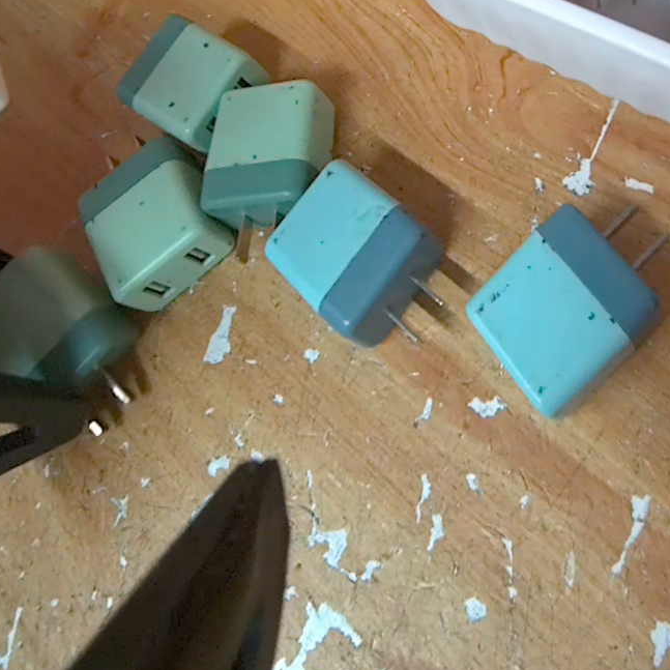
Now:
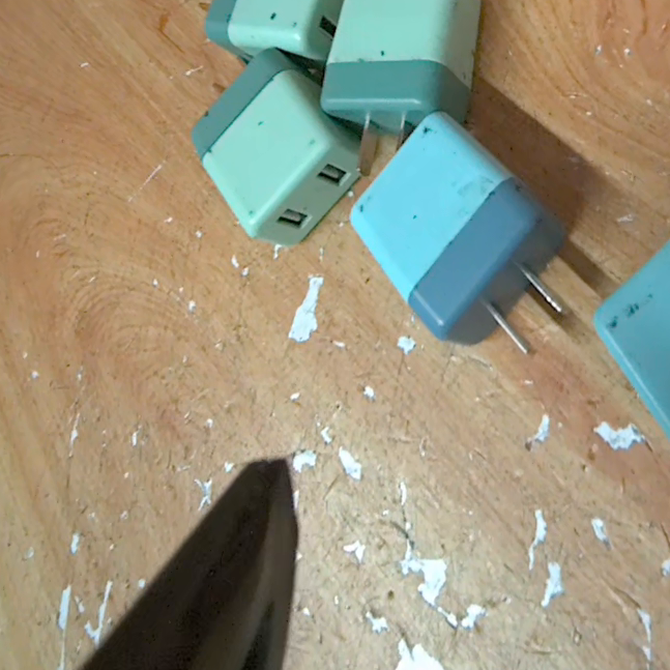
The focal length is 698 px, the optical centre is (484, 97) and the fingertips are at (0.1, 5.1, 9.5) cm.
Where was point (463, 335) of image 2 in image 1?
[365, 335]
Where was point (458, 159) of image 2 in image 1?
[357, 193]
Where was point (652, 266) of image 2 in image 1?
[508, 265]
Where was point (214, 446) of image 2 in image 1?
[131, 466]
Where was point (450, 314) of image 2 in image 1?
[355, 317]
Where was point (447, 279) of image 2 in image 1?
[350, 290]
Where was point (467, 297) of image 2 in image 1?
[367, 304]
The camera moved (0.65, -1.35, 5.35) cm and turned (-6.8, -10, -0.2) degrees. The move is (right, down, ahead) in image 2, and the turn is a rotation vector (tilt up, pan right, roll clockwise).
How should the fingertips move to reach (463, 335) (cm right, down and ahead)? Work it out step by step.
In image 1: (365, 335)
Lens distortion: small
Corrected for the turn = (365, 335) rotated by (6.8, 10, 0.2) degrees = (489, 243)
Shift in y = 243 - 335 = -92 px
Pixels from centre = 243 - 97 = 146 px
Depth = (focal length * move down - pixels from centre * move ahead) / shift = (698 * (-1.35) - 146 * 5.35) / (-92) = (-942.3 - 781.1) / (-92) = -1723.4 / (-92) = 18.7 cm
Right of the camera ≈ -0.5 cm
Down from the camera ≈ 6.0 cm
Offset = (right, down, depth) - fingertips = (-0.5, 6.0, 18.7) - (0.1, 5.1, 9.5) = (-0.6, 0.9, 9.2) cm
Between the fingers? no
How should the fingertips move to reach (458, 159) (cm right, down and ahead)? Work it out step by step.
In image 1: (357, 193)
Lens distortion: small
Corrected for the turn = (357, 193) rotated by (6.8, 10, 0.2) degrees = (481, 108)
Shift in y = 108 - 159 = -51 px
Pixels from centre = 108 - 97 = 11 px
Depth = (focal length * move down - pixels from centre * move ahead) / shift = (698 * (-1.35) - 11 * 5.35) / (-51) = (-942.3 - 58.85) / (-51) = -1001.15 / (-51) = 19.6 cm
Right of the camera = (x - centre x) * depth / focal length = (458 - 484) * 19.6 / 698 = -0.7 cm
Down from the camera = (y - centre y) * depth / focal length = (159 - 97) * 19.6 / 698 = 1.7 cm
Offset = (right, down, depth) - fingertips = (-0.7, 1.7, 19.6) - (0.1, 5.1, 9.5) = (-0.8, -3.4, 10.1) cm
Between the fingers? no
